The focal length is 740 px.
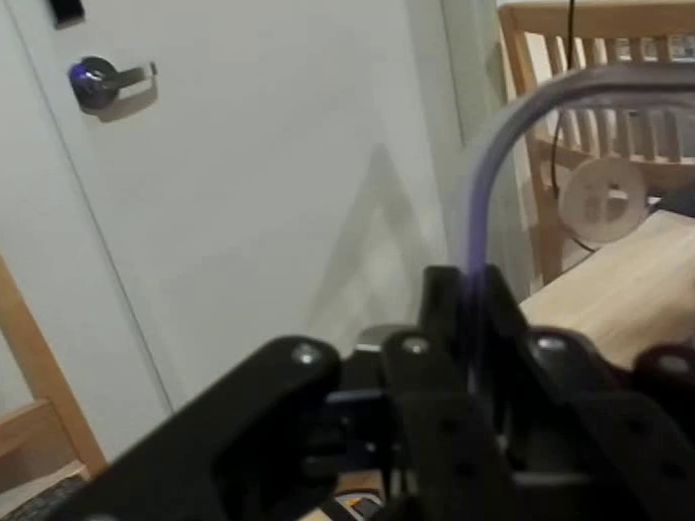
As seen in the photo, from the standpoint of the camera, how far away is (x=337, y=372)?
4.81 inches

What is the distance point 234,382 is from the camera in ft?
0.386

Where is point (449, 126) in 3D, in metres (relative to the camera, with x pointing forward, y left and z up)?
(1.829, -0.251, 0.333)

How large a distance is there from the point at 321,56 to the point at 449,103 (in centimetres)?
40.6

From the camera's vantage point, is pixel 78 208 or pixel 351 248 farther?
pixel 351 248

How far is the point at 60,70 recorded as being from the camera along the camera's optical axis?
1.133 metres

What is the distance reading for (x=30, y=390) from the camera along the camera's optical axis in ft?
3.926

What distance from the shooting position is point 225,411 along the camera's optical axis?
0.357 ft

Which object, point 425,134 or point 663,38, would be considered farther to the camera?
point 425,134

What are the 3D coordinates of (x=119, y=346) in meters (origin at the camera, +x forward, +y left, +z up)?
(1.286, 0.401, -0.151)

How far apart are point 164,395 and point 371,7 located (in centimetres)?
92.1

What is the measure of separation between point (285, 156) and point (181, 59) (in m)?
0.302

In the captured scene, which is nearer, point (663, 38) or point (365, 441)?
point (365, 441)

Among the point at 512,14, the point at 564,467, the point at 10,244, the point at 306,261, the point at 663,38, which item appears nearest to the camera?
the point at 564,467

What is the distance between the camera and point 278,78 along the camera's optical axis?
1490 mm

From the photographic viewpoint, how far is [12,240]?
1.136 m

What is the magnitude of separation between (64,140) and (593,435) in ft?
3.868

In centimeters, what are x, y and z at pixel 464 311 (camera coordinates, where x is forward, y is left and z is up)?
(15.4, -2.4, -1.1)

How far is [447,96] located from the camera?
1799mm

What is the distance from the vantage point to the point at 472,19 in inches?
65.54

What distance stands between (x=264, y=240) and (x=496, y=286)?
141.4cm

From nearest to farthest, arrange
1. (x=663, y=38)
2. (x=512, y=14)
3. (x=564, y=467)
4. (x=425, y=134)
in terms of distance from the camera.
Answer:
(x=564, y=467) < (x=663, y=38) < (x=512, y=14) < (x=425, y=134)

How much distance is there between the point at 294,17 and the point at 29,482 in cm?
99.4
